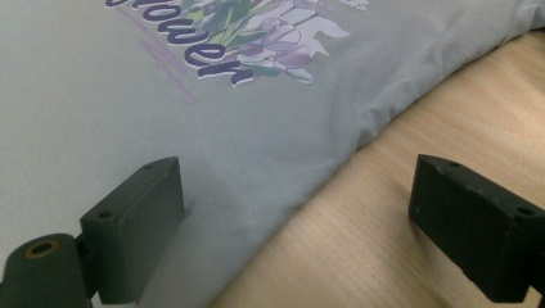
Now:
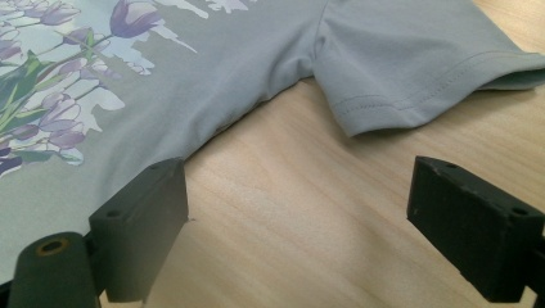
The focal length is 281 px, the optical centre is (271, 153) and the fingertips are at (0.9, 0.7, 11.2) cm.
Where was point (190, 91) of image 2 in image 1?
[417, 28]
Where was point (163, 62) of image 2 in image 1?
[378, 0]
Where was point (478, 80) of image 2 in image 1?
out of view
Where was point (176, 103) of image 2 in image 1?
[405, 37]
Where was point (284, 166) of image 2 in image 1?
[531, 111]
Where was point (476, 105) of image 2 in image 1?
out of view
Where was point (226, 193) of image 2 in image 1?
[474, 129]
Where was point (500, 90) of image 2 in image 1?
out of view
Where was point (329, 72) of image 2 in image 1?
out of view
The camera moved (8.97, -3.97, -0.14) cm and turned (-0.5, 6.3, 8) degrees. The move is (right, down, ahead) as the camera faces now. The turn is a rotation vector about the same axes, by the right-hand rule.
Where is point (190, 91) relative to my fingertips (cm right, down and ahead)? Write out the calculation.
Same point in image 1: (417, 28)
Lens distortion: small
Corrected for the turn = (417, 28) rotated by (0.5, -6.3, -8) degrees = (363, 15)
Disparity in x = 363 − 190 = 173 px
Pixels from centre = 363 − 271 = 92 px
Depth = (focal length × move right − pixels from centre × move ahead) ÷ disparity = (281 × 8.97 − 92 × (-0.14)) ÷ 173 = (2520.57 − (-12.88)) ÷ 173 = 2533.45 ÷ 173 = 14.6 cm
Right of the camera = (x − centre x) × depth ÷ focal length = (190 − 271) × 14.6 ÷ 281 = -4.2 cm
Down from the camera = (y − centre y) × depth ÷ focal length = (91 − 153) × 14.6 ÷ 281 = -3.2 cm
Offset = (right, down, depth) − fingertips = (-4.2, -3.2, 14.6) − (0.9, 0.7, 11.2) = (-5.1, -3.9, 3.4) cm
Between the fingers? no
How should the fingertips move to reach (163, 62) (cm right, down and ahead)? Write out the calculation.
Same point in image 1: (378, 0)
Lens distortion: small
Corrected for the turn = (378, 0) rotated by (0.5, -6.3, -8) degrees = (323, -9)
Disparity in x = 323 − 163 = 160 px
Pixels from centre = 323 − 271 = 52 px
Depth = (focal length × move right − pixels from centre × move ahead) ÷ disparity = (281 × 8.97 − 52 × (-0.14)) ÷ 160 = (2520.57 − (-7.28)) ÷ 160 = 2527.85 ÷ 160 = 15.8 cm
Right of the camera = (x − centre x) × depth ÷ focal length = (163 − 271) × 15.8 ÷ 281 = -6.1 cm
Down from the camera = (y − centre y) × depth ÷ focal length = (62 − 153) × 15.8 ÷ 281 = -5.1 cm
Offset = (right, down, depth) − fingertips = (-6.1, -5.1, 15.8) − (0.9, 0.7, 11.2) = (-7.0, -5.8, 4.6) cm
Between the fingers? no
